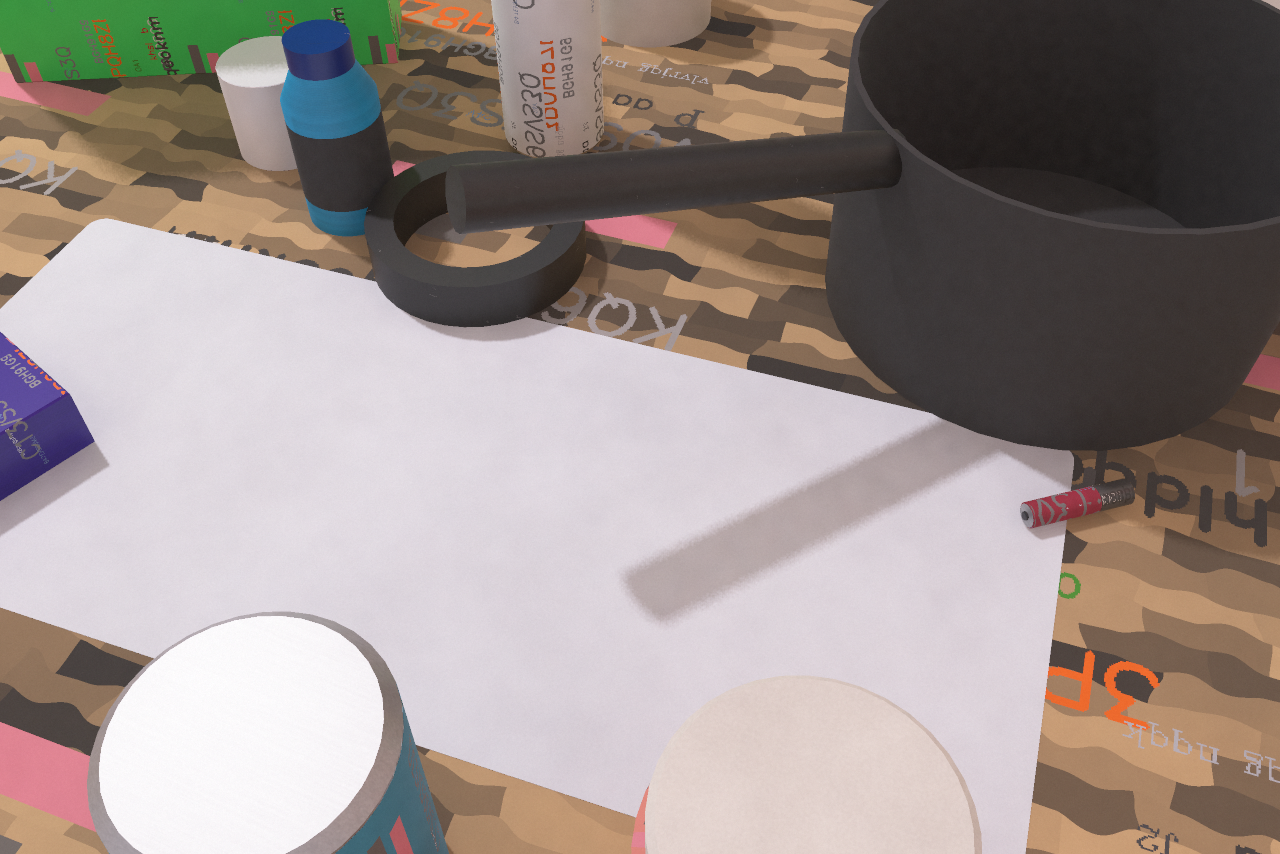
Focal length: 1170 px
I want to know how far the bottle at pixel (333, 126) is from the surface at (372, 658). Use centimeters. Leave out the unit.
31.4
Is the pot at pixel (988, 264) farther from the camera than the bottle at pixel (333, 126), or is it the other way around?
bottle
What is the distance between the battery at pixel (1077, 503) and the pot at pixel (988, 264), measured point to point (centimeters)? Leave out the unit.
10.1
please estimate depth for the surface at (1133, 582)
Use centimeters. Leave out the unit.
43.9
Need the farther of the surface at (372, 658) and the battery at pixel (1077, 503) from the camera.
battery at pixel (1077, 503)
Work out how far the surface at (1163, 360) is from the surface at (1233, 208). Use centimeters. Leave out the unit.
14.7
I need to know: is the surface at (1233, 208) over 94 centimetres from the camera? (Y/N)
N.
How much distance lies between the surface at (1133, 582) and the surface at (1263, 307), point to point (centimeters)? Leave out the unit.
11.4
